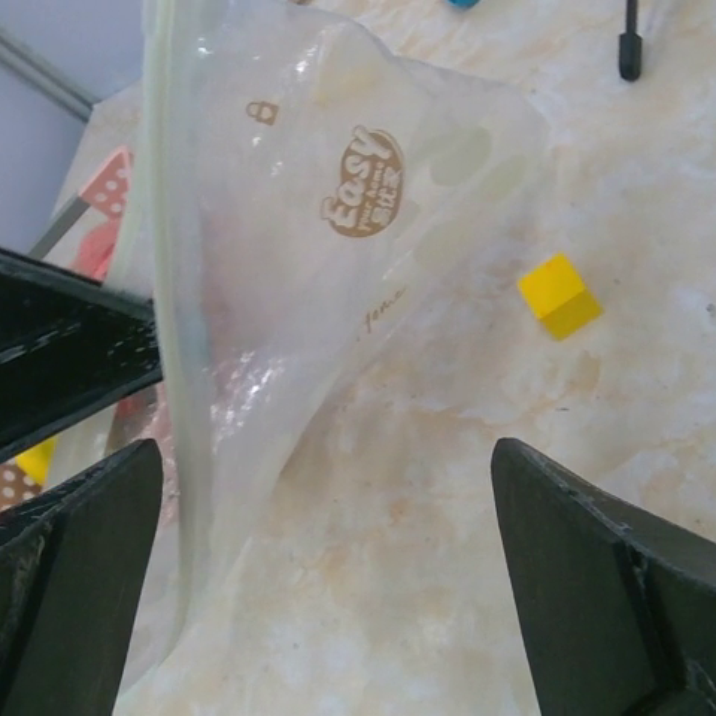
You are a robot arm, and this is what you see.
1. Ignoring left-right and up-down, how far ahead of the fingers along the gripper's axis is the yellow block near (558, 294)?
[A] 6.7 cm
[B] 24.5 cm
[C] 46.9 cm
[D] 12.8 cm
[D] 12.8 cm
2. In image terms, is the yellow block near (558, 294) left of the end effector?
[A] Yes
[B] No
[B] No
